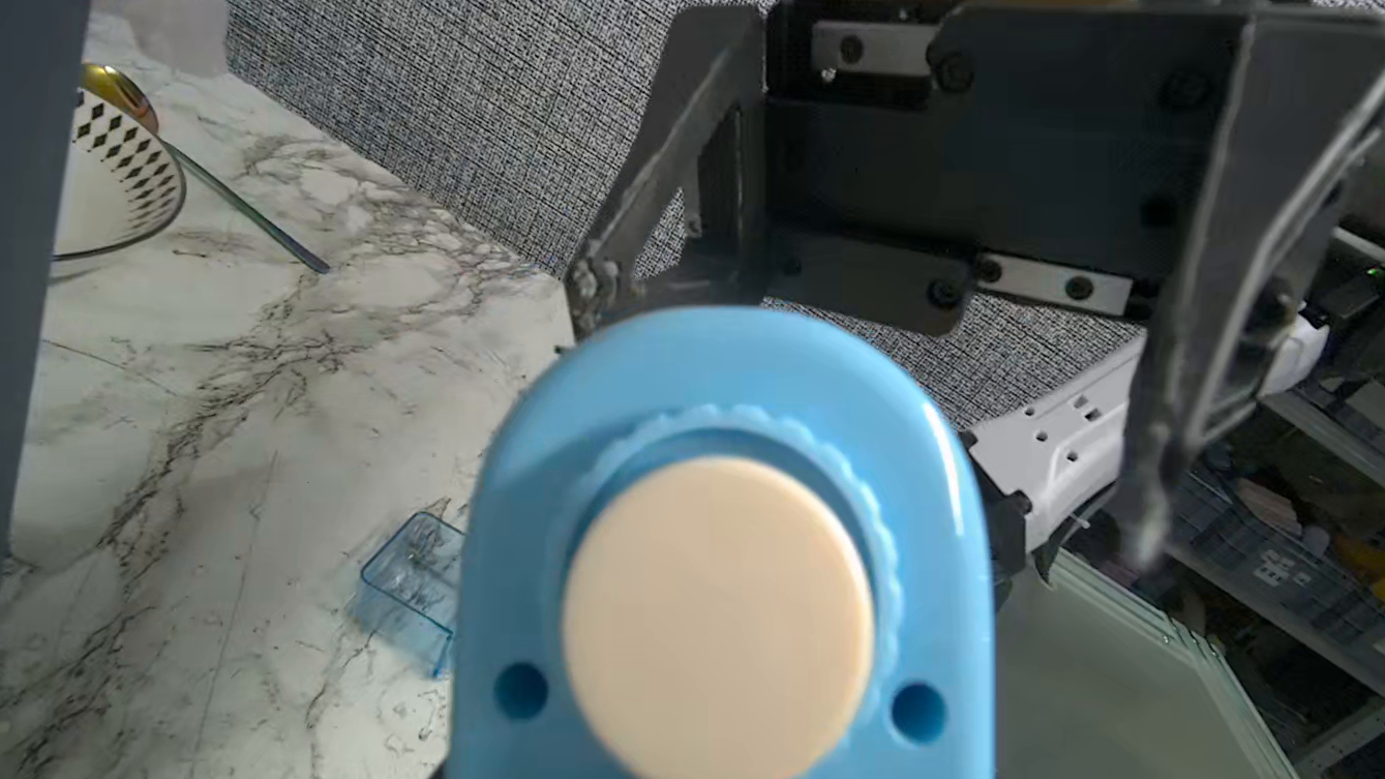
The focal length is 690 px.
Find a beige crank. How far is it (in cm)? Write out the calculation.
Position in the image: (715, 601)
Edges: (584, 720), (852, 720)
Apparent span = 852 - 584 = 268 px
Actual span ≈ 2.1 cm
Depth = focal length * actual span / apparent span = 690 * 2.1 / 268 = 5.4 cm
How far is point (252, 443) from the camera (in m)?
0.338
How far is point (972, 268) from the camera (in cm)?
14.9
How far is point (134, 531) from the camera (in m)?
0.280
